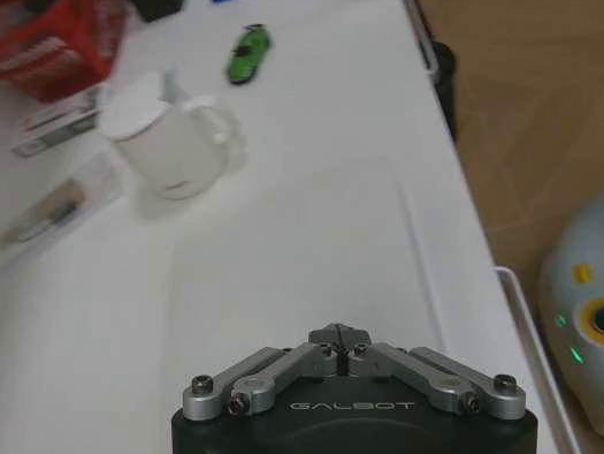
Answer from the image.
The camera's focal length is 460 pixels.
Measured from the camera, the closer of the small green toy car at (245, 50) and the white mug at (168, 146) is the white mug.
The estimated depth of the laptop lid at (291, 262) from the camera is 15in.
The camera is separated from point (498, 236) by 45in.
Along the camera's viewing axis, point (75, 339) is 17in out.
Relative to the camera, point (23, 173) sits at a depth of 24in.
The Euclidean distance from the laptop lid at (291, 262) to the white mug at (168, 146) measures 6in.
The distance between the lens and point (15, 347) is 18in.
The depth of point (533, 237) is 43in.
